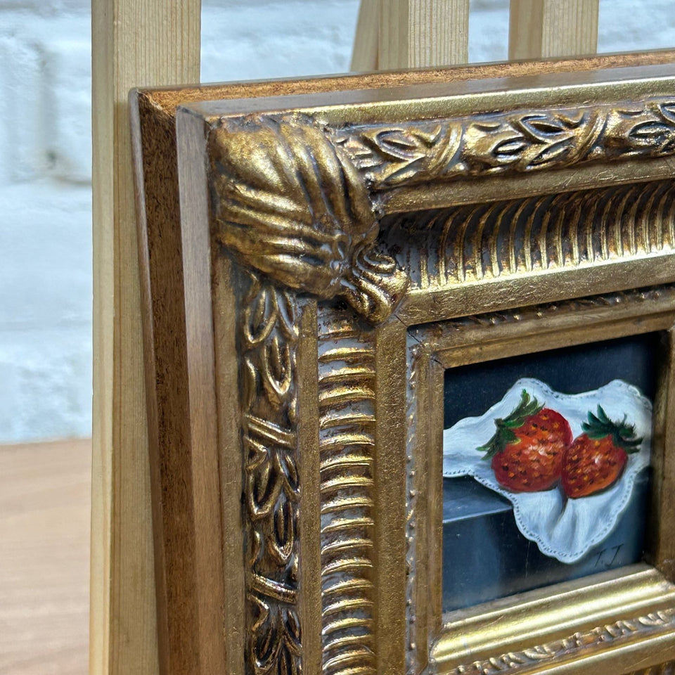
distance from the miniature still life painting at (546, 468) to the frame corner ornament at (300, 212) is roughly 121 mm
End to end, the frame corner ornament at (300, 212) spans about 62 mm.
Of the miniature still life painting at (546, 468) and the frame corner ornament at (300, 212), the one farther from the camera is the miniature still life painting.
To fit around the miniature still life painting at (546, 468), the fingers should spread 66 mm.
